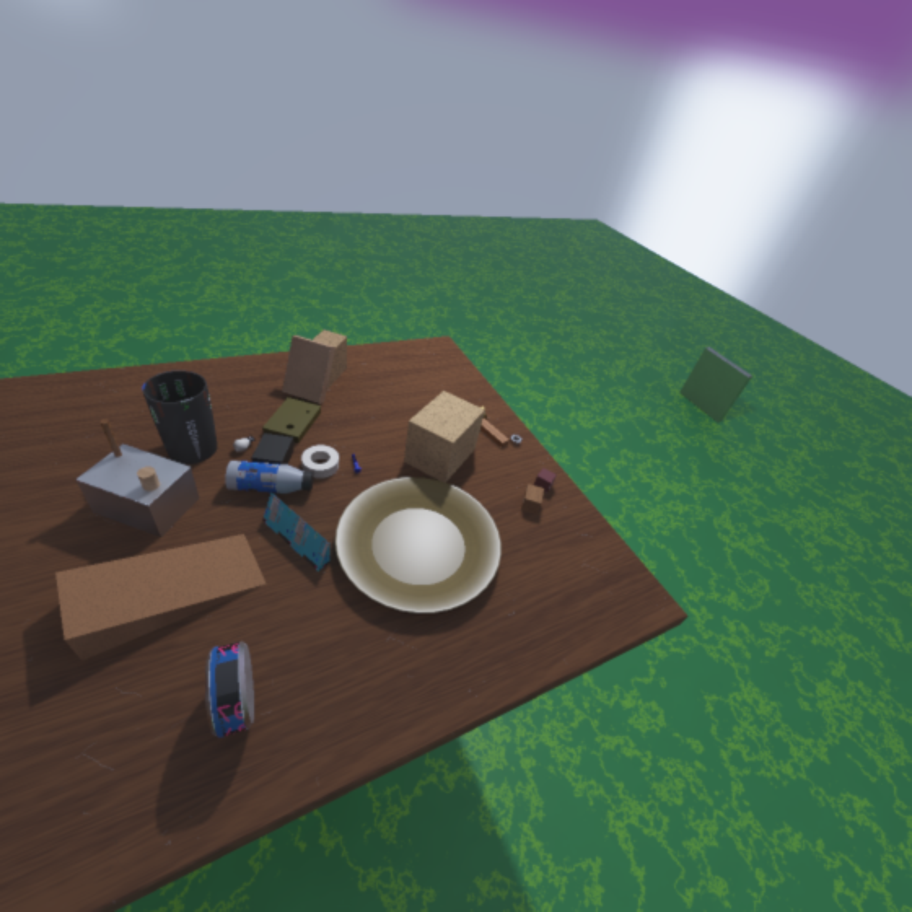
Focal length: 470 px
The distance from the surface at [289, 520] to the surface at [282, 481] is 7 cm.
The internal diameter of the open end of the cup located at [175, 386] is 8 cm.
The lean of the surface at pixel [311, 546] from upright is 24°.
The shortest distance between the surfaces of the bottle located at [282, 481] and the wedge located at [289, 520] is 3 cm.
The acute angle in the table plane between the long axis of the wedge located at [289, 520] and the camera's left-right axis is 39°.
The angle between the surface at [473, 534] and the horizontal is 20°.
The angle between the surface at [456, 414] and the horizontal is 0°.
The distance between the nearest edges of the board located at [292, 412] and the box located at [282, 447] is 2 cm.
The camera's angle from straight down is 48°.
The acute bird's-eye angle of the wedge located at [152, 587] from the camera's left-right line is 35°.
